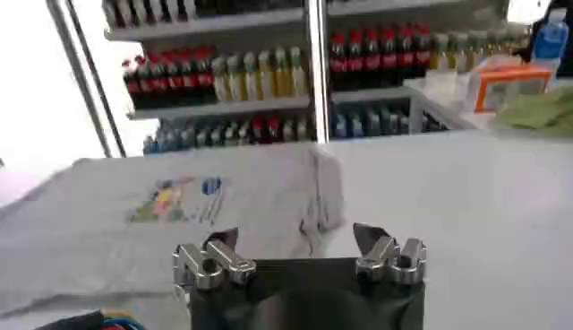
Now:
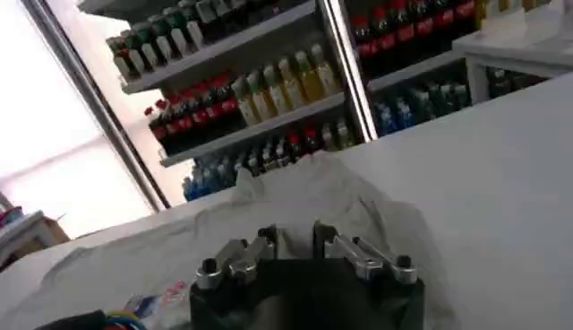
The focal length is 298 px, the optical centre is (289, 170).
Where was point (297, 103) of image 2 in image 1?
[267, 95]
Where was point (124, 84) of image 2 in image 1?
[107, 31]
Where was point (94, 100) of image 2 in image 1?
[68, 36]
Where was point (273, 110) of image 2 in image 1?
[245, 95]
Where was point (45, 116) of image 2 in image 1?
out of view
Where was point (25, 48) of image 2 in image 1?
out of view
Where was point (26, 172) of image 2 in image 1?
out of view
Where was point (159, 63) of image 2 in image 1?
[148, 20]
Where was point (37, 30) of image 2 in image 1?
out of view
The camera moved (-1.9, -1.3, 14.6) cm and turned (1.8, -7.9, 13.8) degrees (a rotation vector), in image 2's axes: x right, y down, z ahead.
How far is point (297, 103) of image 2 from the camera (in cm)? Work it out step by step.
In image 1: (267, 95)
Lens distortion: small
Corrected for the turn = (267, 95) rotated by (-1.8, 7.9, -13.8) degrees = (292, 108)
Parallax in x = 292 - 297 = -5 px, too small to triangulate
Depth by eye: about 123.3 cm
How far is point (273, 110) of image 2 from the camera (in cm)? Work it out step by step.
In image 1: (245, 95)
Lens distortion: small
Corrected for the turn = (245, 95) rotated by (-1.8, 7.9, -13.8) degrees = (271, 113)
Parallax in y = 113 - 110 = 3 px, too small to triangulate
Depth by eye: about 126.7 cm
